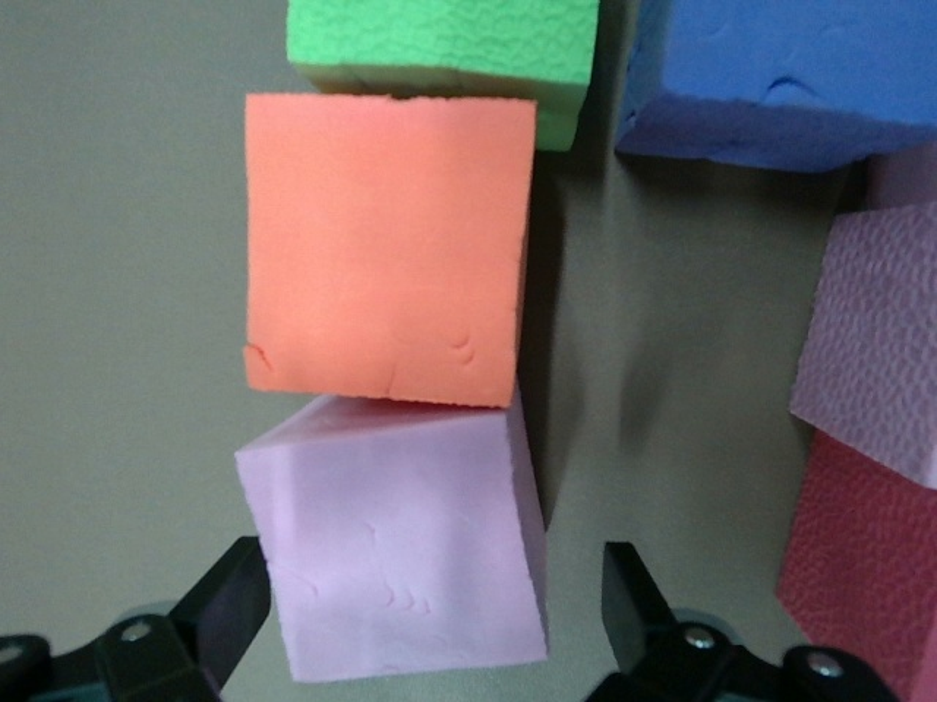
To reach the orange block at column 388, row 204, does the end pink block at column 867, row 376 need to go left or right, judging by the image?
Left.

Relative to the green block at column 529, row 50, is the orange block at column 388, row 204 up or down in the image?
Down.

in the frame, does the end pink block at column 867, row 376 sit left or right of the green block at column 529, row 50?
Right.

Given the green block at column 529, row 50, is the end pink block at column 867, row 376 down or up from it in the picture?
Down.

